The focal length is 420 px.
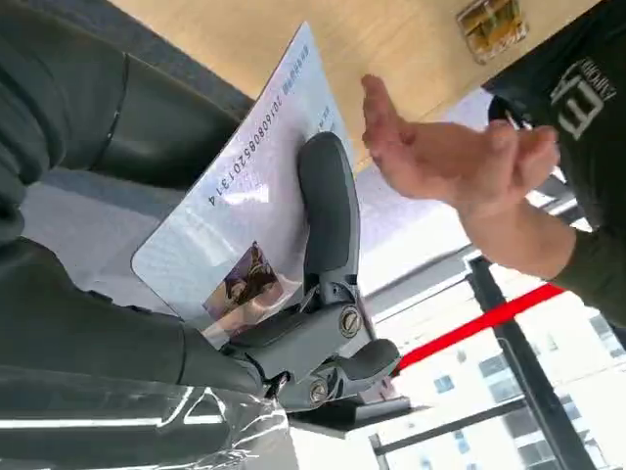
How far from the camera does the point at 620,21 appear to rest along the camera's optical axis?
68.5 cm

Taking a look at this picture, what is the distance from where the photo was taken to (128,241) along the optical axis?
188.1cm

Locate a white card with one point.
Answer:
(237, 225)

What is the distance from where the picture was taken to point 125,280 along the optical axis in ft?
7.018

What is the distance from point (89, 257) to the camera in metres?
1.883

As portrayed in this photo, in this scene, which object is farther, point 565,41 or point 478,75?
point 565,41

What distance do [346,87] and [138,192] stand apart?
1.392 metres

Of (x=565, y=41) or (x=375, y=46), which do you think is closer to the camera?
(x=375, y=46)

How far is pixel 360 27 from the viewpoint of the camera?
0.388 meters

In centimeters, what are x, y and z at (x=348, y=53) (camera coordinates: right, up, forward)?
(3.5, 17.5, 40.9)

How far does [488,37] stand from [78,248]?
183.4 cm

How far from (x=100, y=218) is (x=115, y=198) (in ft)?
0.447

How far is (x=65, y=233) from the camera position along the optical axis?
170.5 centimetres

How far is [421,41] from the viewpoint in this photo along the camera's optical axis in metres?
0.420

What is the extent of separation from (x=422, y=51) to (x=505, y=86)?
49.1 cm

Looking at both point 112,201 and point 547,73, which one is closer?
point 547,73

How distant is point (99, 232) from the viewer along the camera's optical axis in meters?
1.770

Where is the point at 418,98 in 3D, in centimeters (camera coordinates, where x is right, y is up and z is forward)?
(12.3, 15.9, 49.3)
